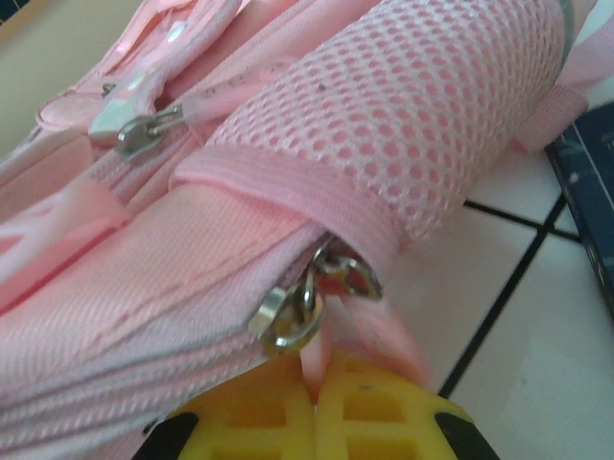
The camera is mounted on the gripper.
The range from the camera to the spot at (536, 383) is 119 millimeters.
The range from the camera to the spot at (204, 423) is 61 millimeters.
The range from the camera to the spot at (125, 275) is 66 millimeters.
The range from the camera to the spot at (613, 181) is 131 millimeters.
